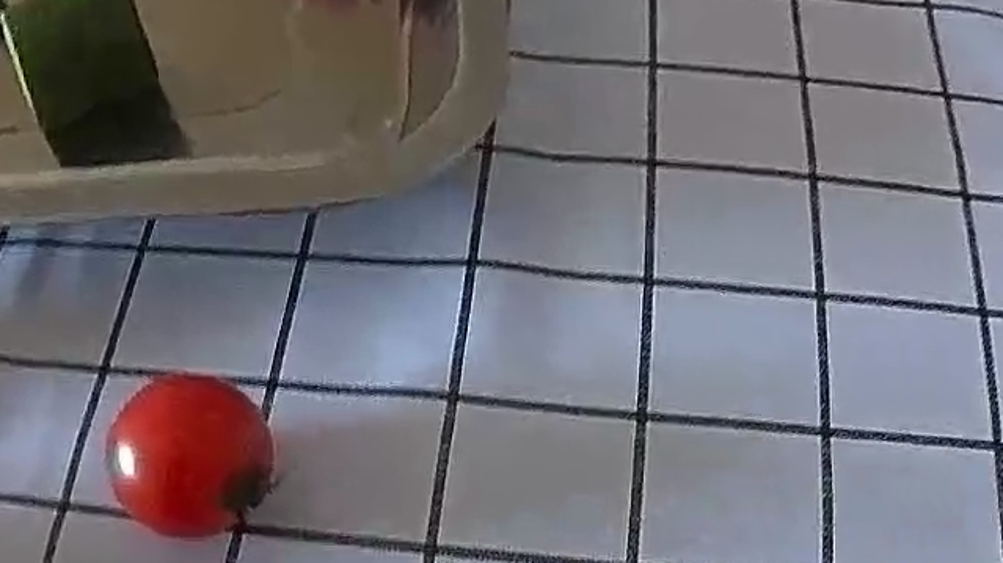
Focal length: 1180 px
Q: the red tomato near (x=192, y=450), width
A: about 3 centimetres
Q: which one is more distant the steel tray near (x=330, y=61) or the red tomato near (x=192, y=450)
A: the steel tray
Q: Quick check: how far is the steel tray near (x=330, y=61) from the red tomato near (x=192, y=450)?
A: about 14 centimetres
